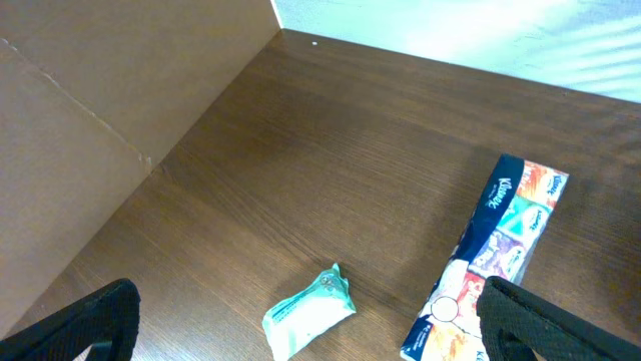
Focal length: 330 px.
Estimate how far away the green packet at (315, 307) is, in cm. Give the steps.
True span ≈ 11.3 cm
Edge pixels: (268, 340), (348, 285)
Span in pixels = √((348 - 268)² + (340 - 285)²) = 97 px
Depth = focal length × true span / span in pixels = 330 × 11.3 / 97 = 38.4 cm
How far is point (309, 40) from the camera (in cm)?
69.8
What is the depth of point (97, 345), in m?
0.071
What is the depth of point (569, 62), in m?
0.459
